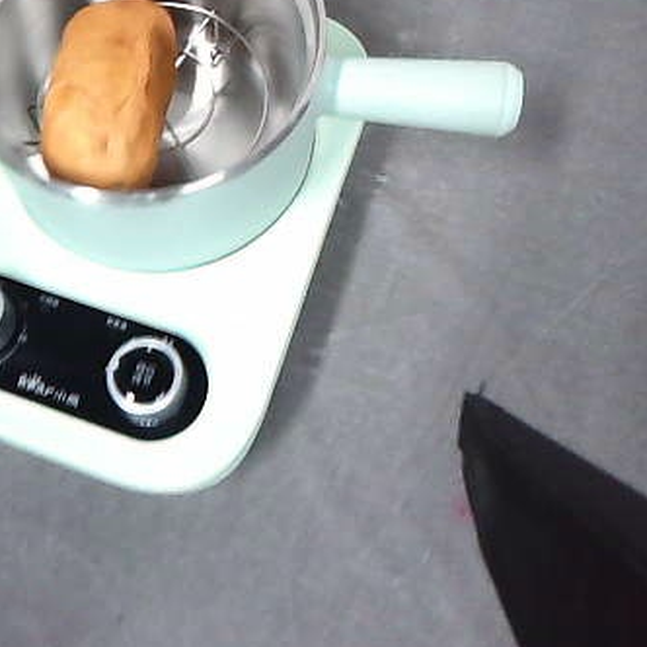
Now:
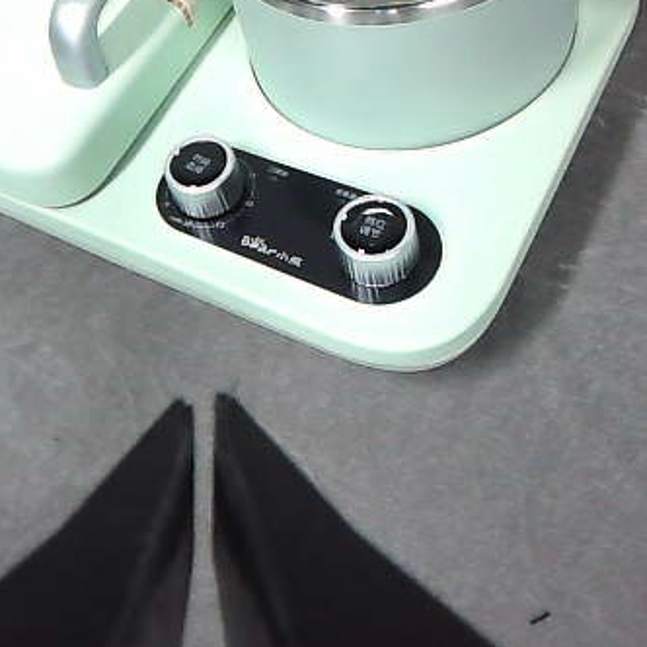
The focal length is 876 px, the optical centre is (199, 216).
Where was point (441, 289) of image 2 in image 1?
[209, 420]
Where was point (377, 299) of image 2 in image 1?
[152, 435]
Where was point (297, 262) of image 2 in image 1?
[75, 401]
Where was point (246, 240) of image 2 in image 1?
[23, 380]
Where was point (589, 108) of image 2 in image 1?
[329, 214]
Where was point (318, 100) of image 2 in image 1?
[82, 239]
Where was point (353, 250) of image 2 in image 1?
[127, 397]
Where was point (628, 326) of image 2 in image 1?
[369, 407]
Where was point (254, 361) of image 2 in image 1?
[41, 474]
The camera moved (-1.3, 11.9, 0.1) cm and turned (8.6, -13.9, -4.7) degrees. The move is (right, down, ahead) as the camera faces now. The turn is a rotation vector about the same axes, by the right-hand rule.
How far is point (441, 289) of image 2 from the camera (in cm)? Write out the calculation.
Match in image 1: (209, 420)
Lens distortion: small
With the camera's turn undone = (209, 420) rotated by (-8.6, 13.9, 4.7) degrees = (408, 584)
Shift in y = 584 - 289 = 295 px
Pixels from centre = 584 - 216 = 368 px
Depth = (focal length * move down - pixels from centre * move ahead) / shift = (876 * 11.9 - 368 * 0.1) / 295 = (10424.4 - 36.8) / 295 = 10387.6 / 295 = 35.2 cm
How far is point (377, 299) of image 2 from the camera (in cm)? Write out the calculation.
Match in image 1: (152, 435)
Lens distortion: small
With the camera's turn undone = (152, 435) rotated by (-8.6, 13.9, 4.7) degrees = (345, 590)
Shift in y = 590 - 299 = 291 px
Pixels from centre = 590 - 216 = 374 px
Depth = (focal length * move down - pixels from centre * move ahead) / shift = (876 * 11.9 - 374 * 0.1) / 291 = (10424.4 - 37.4) / 291 = 10387 / 291 = 35.7 cm
